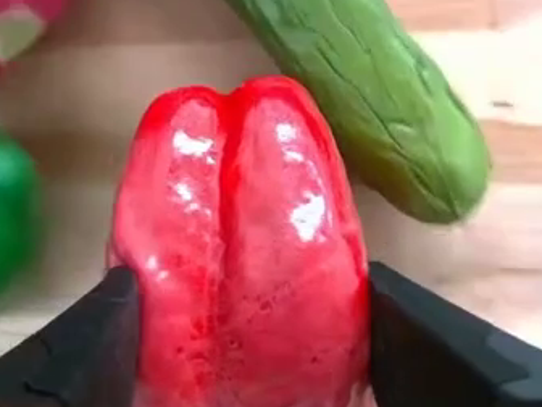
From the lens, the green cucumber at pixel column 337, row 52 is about 13.1 cm away.
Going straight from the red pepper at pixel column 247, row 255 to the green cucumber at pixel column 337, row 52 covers 6.1 cm.
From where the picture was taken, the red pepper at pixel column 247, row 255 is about 9.6 cm away.
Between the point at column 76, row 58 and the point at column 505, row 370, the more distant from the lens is the point at column 76, row 58.
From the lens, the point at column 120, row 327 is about 7.9 cm away.
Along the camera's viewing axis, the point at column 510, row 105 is 16.4 cm out.
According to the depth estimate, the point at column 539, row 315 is 16.5 cm from the camera.
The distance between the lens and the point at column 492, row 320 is 16.5 cm.
